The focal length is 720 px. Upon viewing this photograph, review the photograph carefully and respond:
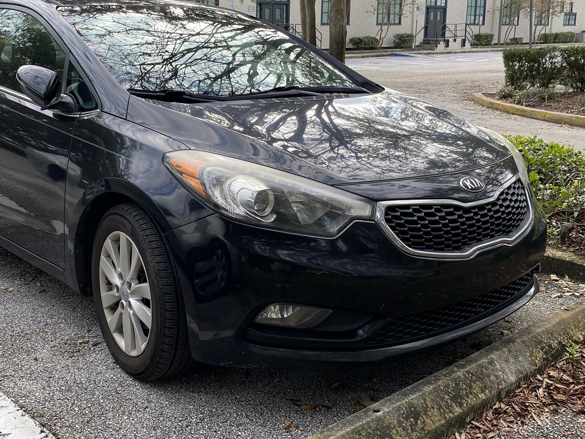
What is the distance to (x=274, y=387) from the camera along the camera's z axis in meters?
3.06

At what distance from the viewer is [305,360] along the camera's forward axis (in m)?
2.62

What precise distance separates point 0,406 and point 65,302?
3.58ft

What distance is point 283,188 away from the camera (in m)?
2.58

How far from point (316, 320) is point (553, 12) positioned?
171 ft

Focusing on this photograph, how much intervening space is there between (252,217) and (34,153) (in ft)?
4.58

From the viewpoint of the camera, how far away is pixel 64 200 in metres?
3.15

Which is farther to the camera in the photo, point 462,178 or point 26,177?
point 26,177

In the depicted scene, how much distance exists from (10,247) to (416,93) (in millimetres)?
13735

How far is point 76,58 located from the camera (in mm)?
3307

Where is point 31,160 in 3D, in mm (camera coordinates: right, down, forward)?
(-1251, -285, 3350)

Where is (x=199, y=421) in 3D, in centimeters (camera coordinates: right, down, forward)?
(-36, 78, 277)

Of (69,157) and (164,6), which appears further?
(164,6)

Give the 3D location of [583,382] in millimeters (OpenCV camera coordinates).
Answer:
(1203, 674, 3122)

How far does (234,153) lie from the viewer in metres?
2.73

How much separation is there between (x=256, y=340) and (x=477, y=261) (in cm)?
89

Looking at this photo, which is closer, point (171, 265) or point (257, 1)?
point (171, 265)

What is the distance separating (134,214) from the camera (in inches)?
110

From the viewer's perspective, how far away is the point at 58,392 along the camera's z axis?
2932 millimetres

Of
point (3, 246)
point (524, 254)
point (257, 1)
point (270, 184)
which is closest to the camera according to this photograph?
point (270, 184)

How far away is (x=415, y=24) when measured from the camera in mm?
42243

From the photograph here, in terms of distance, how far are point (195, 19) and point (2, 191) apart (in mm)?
1426

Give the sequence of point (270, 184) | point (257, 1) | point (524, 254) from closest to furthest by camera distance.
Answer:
1. point (270, 184)
2. point (524, 254)
3. point (257, 1)
